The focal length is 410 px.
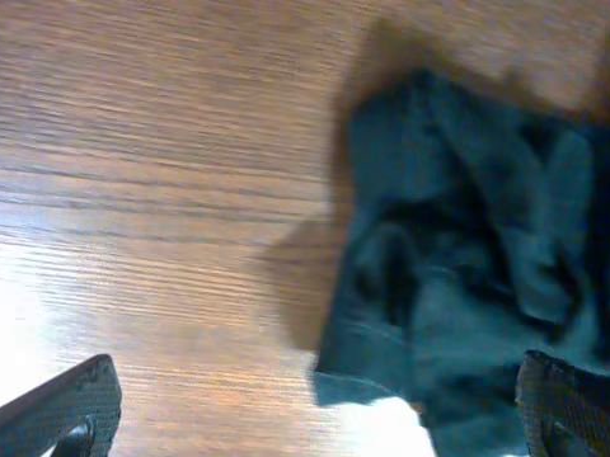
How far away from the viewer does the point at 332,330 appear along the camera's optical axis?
0.156 meters

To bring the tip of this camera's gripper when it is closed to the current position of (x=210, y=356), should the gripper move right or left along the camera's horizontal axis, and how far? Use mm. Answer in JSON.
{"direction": "left", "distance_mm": 43}

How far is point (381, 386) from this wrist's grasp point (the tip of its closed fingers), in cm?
7.0

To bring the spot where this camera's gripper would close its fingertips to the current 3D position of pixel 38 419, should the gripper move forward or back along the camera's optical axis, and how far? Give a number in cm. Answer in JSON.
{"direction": "back", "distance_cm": 2.5}

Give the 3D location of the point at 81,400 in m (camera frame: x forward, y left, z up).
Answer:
(0.082, 0.044, -0.034)

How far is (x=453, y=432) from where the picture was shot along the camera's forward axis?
159 millimetres

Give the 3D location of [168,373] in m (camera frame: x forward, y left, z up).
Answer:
(0.178, 0.058, -0.062)

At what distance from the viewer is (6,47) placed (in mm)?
131

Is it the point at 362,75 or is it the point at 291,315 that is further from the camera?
the point at 291,315

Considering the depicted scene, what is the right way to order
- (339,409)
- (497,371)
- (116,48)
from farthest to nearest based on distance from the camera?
(339,409) > (497,371) > (116,48)

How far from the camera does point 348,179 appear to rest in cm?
15.5

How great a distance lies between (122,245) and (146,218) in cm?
1.4

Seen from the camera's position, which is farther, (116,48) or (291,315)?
(291,315)

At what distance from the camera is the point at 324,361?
5.95 inches

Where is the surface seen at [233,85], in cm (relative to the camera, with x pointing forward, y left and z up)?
(14.1, 2.4, 4.8)

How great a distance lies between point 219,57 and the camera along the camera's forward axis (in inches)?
5.40

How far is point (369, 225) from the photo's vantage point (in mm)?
150

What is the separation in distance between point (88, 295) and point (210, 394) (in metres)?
0.067

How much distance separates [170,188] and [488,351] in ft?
0.435

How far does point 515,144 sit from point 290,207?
0.081 m

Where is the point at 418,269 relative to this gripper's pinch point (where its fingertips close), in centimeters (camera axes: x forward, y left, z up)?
(4.7, -3.7, 1.9)

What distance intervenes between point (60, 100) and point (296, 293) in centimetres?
10.8

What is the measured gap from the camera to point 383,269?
0.489ft

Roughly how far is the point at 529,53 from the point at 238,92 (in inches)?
4.12

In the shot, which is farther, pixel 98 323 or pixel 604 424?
pixel 98 323

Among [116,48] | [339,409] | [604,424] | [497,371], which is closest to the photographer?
[604,424]

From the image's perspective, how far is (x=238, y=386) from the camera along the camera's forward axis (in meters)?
0.183
